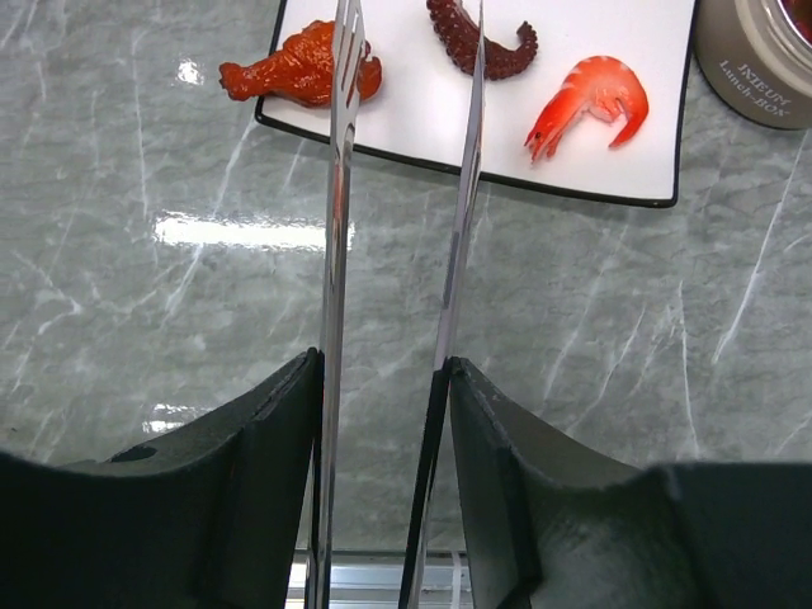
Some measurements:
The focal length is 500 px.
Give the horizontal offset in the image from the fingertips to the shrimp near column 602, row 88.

Right 105 millimetres

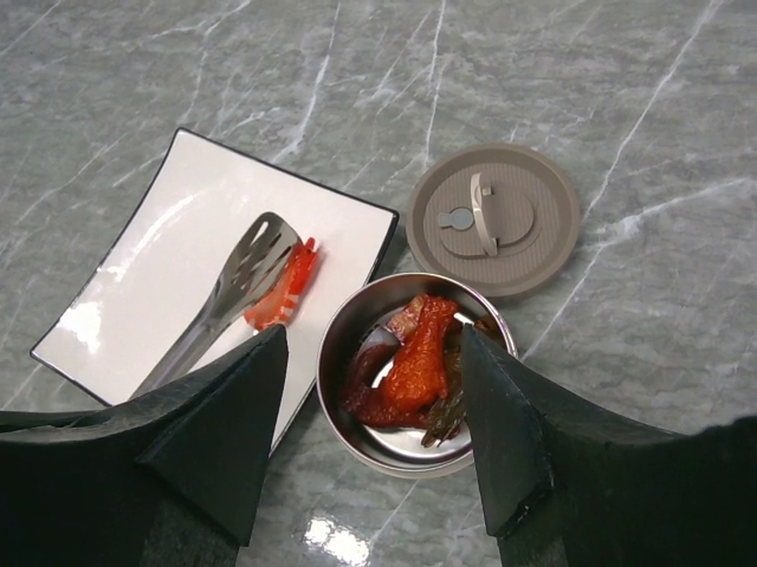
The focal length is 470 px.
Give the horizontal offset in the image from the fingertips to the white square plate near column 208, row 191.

Left 139 millimetres

